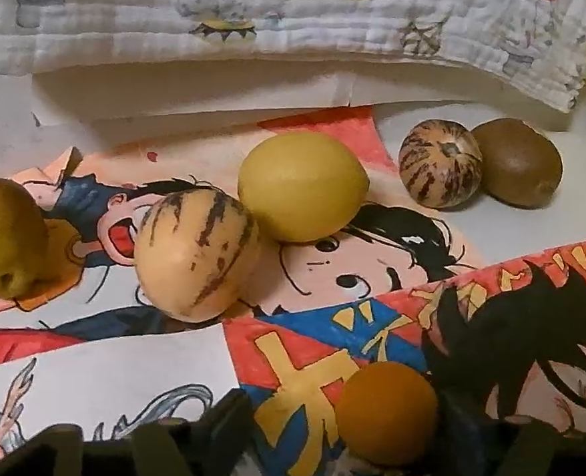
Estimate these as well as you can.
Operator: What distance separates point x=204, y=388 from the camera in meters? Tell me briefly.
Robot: Close to 0.172m.
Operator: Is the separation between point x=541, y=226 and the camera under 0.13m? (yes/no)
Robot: No.
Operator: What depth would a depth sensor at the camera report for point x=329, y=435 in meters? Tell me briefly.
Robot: Depth: 0.160m.
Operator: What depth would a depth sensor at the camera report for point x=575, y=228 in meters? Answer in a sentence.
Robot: I'd say 0.272m.
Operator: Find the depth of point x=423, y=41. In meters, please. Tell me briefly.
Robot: 0.287m, roughly.
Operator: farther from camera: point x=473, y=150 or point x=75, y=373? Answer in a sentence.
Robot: Point x=473, y=150 is more distant.
